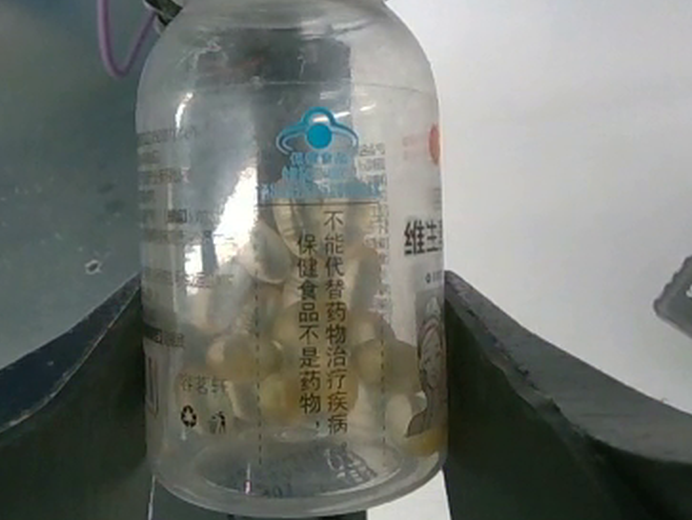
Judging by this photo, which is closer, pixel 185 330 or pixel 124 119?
pixel 185 330

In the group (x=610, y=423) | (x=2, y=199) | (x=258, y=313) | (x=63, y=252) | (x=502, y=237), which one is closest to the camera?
(x=610, y=423)

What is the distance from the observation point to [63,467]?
0.082 meters

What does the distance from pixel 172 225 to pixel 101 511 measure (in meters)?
0.040

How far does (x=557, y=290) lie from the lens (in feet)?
1.471

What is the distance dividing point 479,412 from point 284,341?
0.030 m

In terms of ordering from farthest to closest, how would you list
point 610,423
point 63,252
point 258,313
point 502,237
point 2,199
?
point 2,199
point 63,252
point 502,237
point 258,313
point 610,423

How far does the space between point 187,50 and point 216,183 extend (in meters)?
0.023

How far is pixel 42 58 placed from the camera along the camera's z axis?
2.190 ft

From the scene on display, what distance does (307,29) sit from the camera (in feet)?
0.355

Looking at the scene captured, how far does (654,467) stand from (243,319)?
0.207 feet

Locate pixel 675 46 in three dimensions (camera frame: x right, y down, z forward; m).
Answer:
(0.205, -0.133, 0.464)

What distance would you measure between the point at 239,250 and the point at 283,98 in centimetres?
2.3

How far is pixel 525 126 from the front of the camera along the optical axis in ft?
1.588

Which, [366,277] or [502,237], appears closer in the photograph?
[366,277]

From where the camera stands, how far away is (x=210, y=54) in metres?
0.109

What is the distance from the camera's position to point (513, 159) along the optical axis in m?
0.481

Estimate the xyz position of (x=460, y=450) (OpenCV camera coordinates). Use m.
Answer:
(0.018, 0.030, 0.123)

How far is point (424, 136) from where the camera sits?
11.7 centimetres

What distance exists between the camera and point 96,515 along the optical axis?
95 mm

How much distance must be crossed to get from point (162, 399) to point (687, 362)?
0.368 meters

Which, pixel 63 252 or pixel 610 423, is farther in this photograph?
pixel 63 252

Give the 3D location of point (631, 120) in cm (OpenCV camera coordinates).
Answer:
(17.5, -8.6, 46.0)
